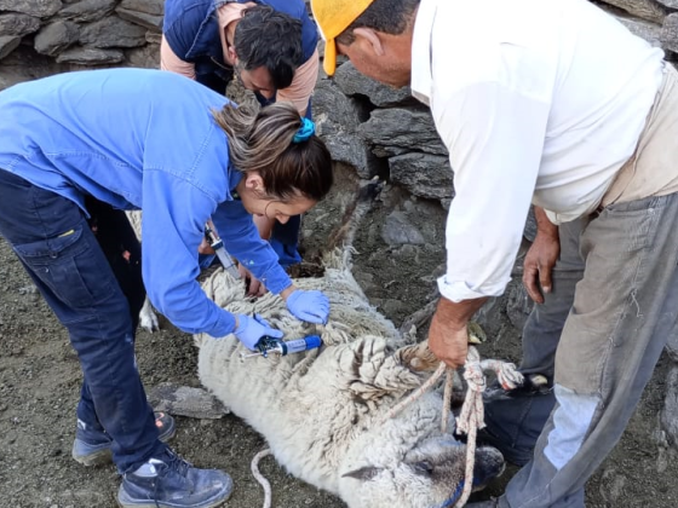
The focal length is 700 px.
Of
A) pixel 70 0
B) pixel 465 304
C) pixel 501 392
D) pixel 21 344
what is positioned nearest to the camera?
pixel 465 304

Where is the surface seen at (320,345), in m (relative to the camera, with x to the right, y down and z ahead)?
(-0.09, 0.44, 3.42)

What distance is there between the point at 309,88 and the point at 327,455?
1959 mm

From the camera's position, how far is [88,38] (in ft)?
20.8

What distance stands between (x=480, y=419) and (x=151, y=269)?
133cm

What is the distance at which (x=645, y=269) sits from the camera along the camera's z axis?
222 centimetres

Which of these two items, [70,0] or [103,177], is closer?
[103,177]

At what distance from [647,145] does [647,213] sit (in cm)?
21

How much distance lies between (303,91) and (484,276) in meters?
2.07

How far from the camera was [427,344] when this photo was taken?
2.86 meters

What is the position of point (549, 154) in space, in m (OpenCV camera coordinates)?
(0.62, -0.29, 2.07)

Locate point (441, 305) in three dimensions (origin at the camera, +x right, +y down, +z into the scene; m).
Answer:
(0.34, 0.17, 2.36)

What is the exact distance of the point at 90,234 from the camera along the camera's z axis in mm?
2688

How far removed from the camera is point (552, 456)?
258 cm

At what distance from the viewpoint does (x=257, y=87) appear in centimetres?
344

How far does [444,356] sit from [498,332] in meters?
1.85

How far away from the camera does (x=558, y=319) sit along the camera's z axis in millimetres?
2992

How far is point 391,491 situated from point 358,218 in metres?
1.85

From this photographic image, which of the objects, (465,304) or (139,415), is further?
(139,415)

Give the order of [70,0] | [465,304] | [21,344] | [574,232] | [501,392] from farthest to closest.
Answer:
[70,0], [21,344], [501,392], [574,232], [465,304]

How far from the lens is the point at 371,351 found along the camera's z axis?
3.18 metres

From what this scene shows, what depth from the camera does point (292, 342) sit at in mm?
3318

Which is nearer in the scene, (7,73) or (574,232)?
(574,232)
